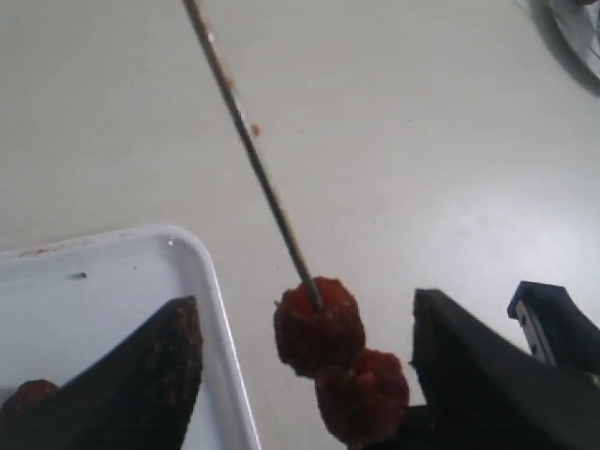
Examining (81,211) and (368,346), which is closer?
(81,211)

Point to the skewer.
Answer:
(253,149)

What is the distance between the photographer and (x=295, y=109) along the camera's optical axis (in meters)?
0.35

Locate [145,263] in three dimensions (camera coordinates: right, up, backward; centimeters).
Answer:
(-9.0, -3.5, -27.3)

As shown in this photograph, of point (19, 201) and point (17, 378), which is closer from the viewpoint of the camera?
point (17, 378)

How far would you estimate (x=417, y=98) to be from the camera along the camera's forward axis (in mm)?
414

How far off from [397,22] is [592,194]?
0.879 ft

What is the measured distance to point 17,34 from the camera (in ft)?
0.93

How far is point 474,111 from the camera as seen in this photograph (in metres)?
0.44

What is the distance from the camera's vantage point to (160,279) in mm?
274

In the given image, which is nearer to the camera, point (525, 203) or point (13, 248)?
point (13, 248)

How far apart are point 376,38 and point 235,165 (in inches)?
7.53

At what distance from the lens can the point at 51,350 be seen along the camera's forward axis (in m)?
0.24

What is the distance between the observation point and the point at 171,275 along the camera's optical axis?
0.28 metres

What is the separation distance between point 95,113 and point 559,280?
1.321 feet

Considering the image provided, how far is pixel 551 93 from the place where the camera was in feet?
1.65

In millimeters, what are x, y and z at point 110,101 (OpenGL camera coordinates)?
(-119, 65, -295)
